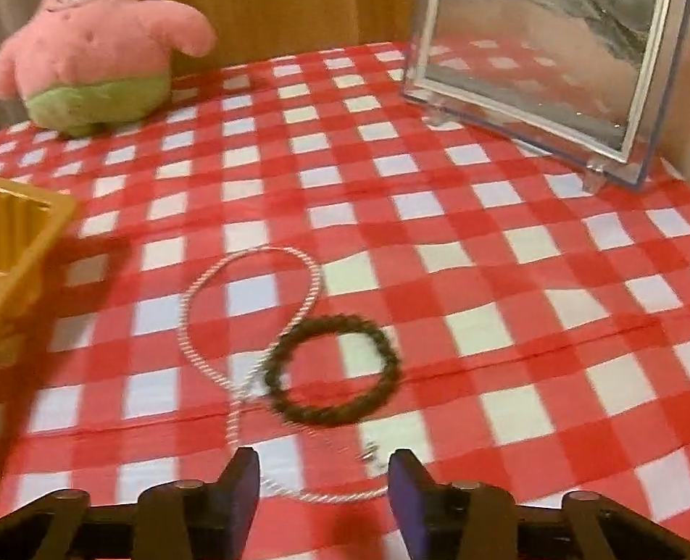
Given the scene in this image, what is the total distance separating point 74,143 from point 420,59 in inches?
13.38

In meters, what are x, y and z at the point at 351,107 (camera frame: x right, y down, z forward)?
(0.007, -0.151, 0.459)

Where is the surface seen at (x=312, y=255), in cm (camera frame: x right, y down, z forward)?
(-1.9, -1.4, 31.3)

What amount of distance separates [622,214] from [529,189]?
0.215ft

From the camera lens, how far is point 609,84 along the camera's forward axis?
1.034 ft

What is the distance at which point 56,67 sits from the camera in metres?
0.41

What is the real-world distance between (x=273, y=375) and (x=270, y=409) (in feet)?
0.06

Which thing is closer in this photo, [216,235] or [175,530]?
[175,530]

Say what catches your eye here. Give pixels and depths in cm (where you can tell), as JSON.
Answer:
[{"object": "thin white bead necklace", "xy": [250, 324]}, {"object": "dark bead bracelet", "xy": [331, 371]}, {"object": "pink starfish plush", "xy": [91, 33], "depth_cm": 41.4}, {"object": "checked tablecloth", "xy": [504, 293], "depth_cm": 27.5}]

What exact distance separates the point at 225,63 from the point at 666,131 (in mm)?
456

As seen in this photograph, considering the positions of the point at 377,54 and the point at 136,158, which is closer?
the point at 136,158

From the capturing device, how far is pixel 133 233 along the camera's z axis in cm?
35.2

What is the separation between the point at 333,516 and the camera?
0.20 m

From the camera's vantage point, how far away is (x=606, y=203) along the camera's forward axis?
0.33 metres

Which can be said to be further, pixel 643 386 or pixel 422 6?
pixel 422 6

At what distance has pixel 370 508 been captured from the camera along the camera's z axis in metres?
0.20

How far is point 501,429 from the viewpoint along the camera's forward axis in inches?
8.50

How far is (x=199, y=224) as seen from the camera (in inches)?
13.75
